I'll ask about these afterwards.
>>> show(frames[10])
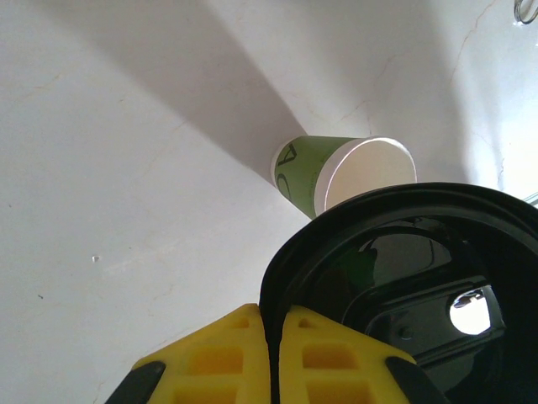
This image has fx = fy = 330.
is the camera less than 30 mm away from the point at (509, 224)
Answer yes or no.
No
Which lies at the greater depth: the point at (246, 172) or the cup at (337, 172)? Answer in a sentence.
I'd go with the point at (246, 172).
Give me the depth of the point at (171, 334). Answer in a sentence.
It's about 328 mm away.
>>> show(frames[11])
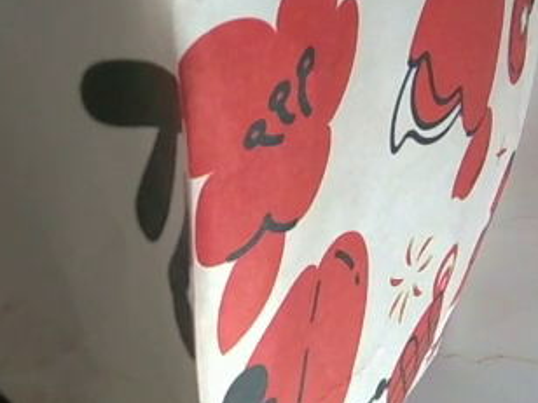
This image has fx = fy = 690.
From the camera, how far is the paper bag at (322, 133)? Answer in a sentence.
The paper bag at (322, 133) sits about 109 mm away.
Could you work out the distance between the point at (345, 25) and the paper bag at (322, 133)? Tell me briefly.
Best guess: 17 mm.
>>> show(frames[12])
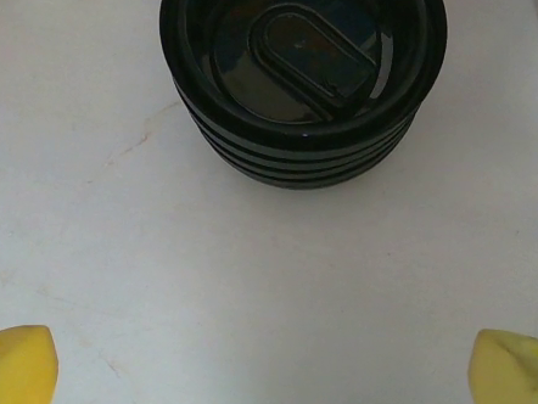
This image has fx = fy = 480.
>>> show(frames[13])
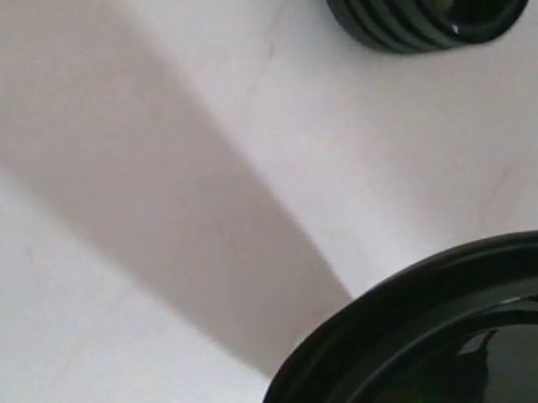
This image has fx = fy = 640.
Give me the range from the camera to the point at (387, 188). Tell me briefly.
Roughly 344 mm.
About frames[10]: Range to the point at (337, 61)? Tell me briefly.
321 mm from the camera.
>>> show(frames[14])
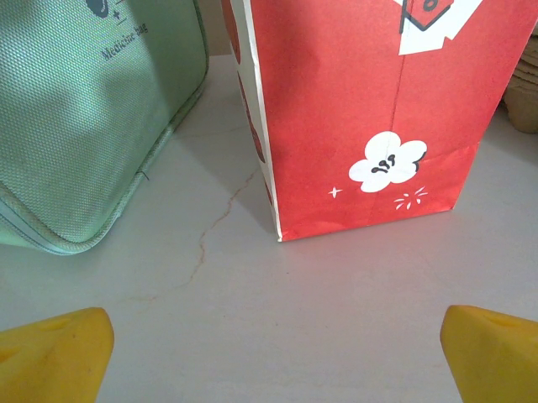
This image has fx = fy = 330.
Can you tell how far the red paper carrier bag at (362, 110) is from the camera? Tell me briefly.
Close to 134 mm.
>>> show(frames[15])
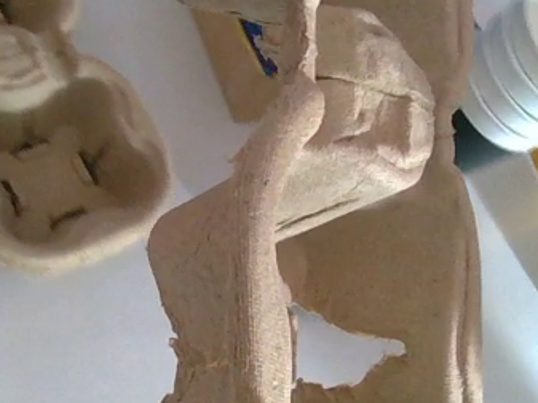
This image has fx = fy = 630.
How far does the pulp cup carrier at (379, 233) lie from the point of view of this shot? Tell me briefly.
163 mm or so.
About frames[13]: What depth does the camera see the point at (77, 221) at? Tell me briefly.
280 mm from the camera.
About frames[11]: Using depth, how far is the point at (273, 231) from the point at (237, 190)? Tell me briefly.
Estimated: 15 mm.
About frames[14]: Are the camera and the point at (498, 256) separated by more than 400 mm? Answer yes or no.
No
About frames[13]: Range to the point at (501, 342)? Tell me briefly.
Approximately 98 mm.
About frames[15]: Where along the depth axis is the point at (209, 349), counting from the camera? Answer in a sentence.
Its depth is about 104 mm.
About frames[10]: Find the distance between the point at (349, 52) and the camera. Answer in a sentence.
I'd say 325 mm.
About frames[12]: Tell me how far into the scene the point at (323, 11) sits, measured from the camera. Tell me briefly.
168 mm or so.
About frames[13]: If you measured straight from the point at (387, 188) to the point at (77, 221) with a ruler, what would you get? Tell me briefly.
162 mm or so.
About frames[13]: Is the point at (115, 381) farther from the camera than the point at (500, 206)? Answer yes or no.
No
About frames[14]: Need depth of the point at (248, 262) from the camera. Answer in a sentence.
The camera is 194 mm from the point at (248, 262).
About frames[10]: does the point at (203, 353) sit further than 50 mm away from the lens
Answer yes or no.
Yes
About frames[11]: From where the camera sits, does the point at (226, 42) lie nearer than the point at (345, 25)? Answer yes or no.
Yes
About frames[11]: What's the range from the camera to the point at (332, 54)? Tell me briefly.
105 mm, roughly.
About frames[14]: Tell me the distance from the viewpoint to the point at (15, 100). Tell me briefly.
Roughly 151 mm from the viewpoint.
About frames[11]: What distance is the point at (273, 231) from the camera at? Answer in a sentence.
Its depth is about 102 mm.
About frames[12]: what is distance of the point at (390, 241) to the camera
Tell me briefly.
Estimated at 193 mm.
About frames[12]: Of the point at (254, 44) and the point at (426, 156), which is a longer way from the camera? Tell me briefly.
The point at (426, 156).
